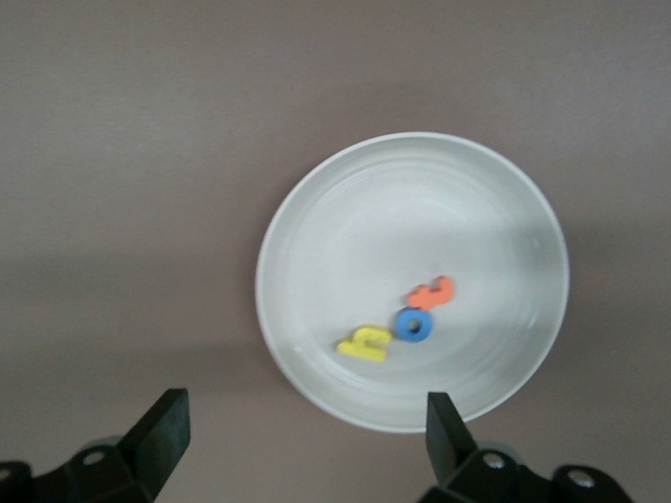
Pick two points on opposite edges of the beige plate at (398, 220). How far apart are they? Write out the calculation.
Actual size: about 19.9 cm
Edges: (259, 321), (564, 243)
Size in the image = sqrt((564 - 259)^2 + (321 - 243)^2) = 315 px
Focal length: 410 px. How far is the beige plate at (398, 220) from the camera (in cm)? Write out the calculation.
Distance = focal length * actual size / size in the image = 410 * 19.9 / 315 = 25.9 cm
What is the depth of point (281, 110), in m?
0.263
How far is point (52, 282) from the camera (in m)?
0.288
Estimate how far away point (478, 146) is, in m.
0.242
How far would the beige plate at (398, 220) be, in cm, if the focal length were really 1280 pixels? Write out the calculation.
Distance = focal length * actual size / size in the image = 1280 * 19.9 / 315 = 80.9 cm
